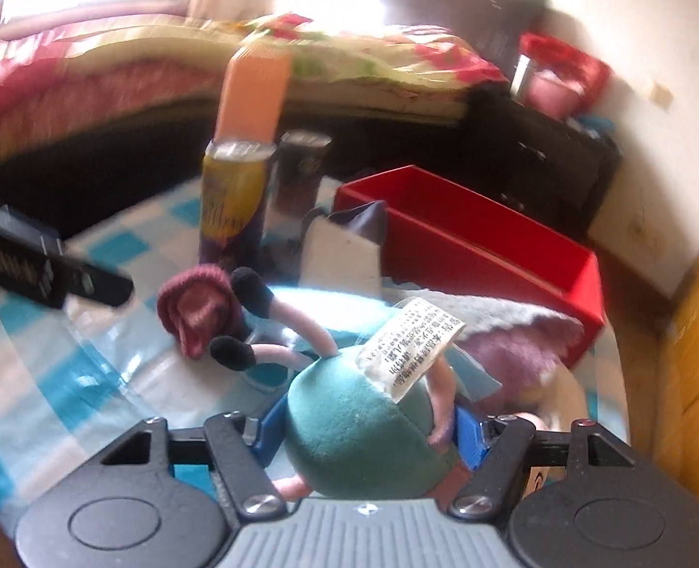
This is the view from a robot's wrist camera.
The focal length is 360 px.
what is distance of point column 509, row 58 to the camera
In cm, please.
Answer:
~112.5 centimeters.
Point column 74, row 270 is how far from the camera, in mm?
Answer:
~102 millimeters.
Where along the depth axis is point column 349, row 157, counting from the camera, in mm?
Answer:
~887 millimeters.
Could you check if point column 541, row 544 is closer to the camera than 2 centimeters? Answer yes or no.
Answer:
No.
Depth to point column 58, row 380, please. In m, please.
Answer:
~0.177 meters.
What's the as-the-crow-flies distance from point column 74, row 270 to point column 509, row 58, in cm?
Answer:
~153.7 centimeters.
